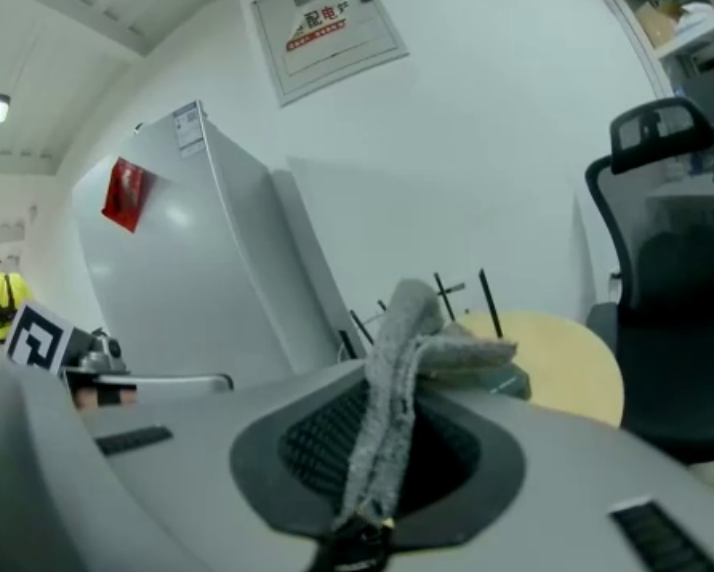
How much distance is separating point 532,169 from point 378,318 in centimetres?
74.9

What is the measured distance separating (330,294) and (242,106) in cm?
96.7

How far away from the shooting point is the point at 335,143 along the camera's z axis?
2.308ft

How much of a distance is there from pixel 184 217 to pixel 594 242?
4.260 ft

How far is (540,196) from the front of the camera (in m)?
0.64

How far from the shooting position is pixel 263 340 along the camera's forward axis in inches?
21.83

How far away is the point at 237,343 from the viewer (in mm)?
554

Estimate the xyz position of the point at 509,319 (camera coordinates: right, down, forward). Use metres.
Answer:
(0.417, 0.108, 0.597)

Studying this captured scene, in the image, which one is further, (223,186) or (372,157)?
(372,157)

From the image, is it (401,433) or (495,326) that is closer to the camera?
(401,433)

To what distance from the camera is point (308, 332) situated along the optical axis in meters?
0.80

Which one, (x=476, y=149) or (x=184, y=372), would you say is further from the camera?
(x=476, y=149)

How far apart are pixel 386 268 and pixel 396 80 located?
643mm

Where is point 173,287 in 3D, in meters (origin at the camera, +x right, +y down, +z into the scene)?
(-0.437, 0.020, 0.518)

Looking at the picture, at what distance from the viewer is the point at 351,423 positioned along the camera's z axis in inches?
3.62

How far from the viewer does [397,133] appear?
0.66 meters

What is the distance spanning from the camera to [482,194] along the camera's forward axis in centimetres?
67.6

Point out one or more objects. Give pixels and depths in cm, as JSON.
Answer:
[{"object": "cloth", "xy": [388, 409], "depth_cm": 9.0}]
